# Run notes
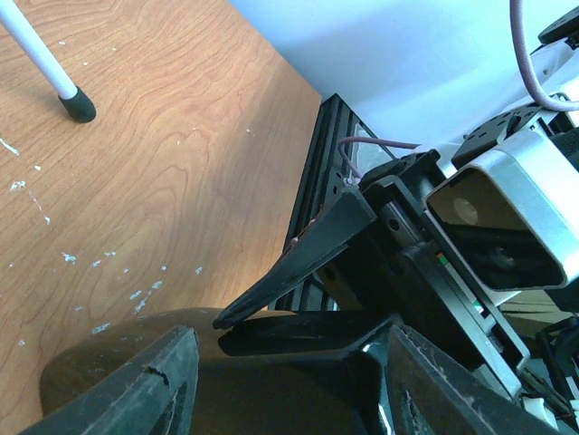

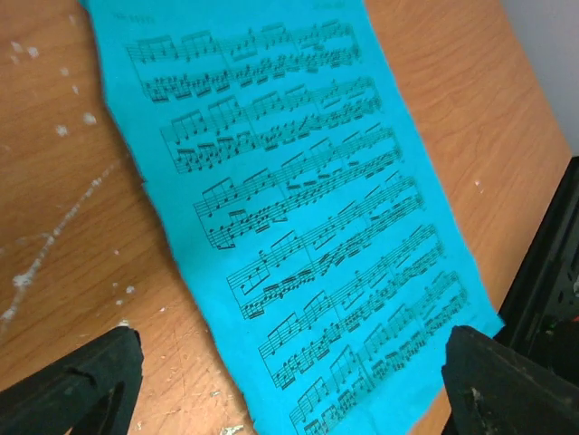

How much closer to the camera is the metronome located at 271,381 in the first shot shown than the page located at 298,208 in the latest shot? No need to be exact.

10 cm.

